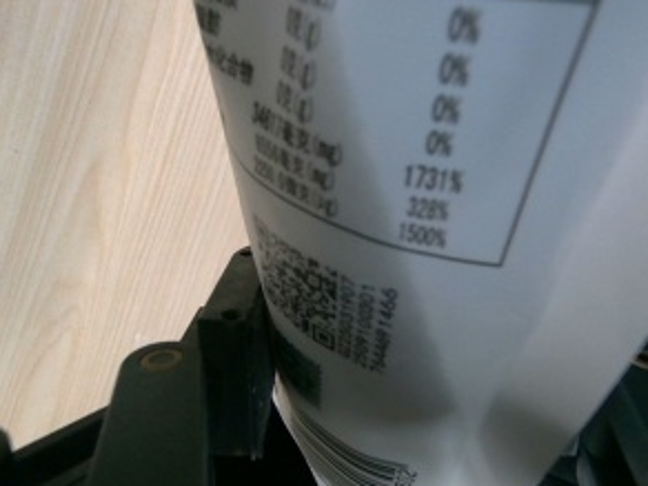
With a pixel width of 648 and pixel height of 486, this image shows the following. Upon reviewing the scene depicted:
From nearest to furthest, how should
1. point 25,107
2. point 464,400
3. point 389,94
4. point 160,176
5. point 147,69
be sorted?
point 389,94, point 464,400, point 25,107, point 147,69, point 160,176

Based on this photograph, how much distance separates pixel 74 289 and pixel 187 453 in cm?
20.8

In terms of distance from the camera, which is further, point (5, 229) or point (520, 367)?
point (5, 229)

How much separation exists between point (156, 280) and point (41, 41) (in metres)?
0.166

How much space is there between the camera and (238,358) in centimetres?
7.6

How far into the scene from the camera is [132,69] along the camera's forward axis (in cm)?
21.0

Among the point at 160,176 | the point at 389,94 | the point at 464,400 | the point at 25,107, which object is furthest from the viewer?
the point at 160,176

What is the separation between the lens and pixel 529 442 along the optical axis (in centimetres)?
7.0

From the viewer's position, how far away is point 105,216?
0.766 feet

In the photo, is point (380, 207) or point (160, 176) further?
point (160, 176)

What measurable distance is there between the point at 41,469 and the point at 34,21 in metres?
0.152

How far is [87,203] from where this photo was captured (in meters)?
0.218

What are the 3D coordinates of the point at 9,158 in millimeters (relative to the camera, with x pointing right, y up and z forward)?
(-111, 30, 172)

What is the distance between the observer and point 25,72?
0.540ft

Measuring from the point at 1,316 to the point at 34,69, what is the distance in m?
0.100

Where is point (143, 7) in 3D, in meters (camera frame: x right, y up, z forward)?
(-0.075, 0.098, 0.202)

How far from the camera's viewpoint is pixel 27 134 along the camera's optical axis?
175mm

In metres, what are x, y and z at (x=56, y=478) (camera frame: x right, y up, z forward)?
(-0.036, -0.031, 0.064)

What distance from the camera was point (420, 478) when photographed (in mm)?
81

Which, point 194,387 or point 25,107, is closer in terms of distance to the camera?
point 194,387

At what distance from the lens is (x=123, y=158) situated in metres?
0.228

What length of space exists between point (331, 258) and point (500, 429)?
3.7cm

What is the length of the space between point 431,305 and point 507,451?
3.1 centimetres
